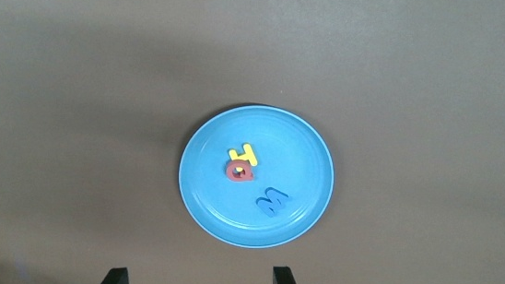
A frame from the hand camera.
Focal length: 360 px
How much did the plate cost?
I can't tell the plate's price from a photo.
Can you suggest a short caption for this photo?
Colorful letters on a plate
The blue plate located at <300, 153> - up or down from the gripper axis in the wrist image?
Up
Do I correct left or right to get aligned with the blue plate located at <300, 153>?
Right
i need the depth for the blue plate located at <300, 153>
46 cm
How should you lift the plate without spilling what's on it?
Keep it level and lift slowly
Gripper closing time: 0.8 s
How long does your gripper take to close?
0.8 s
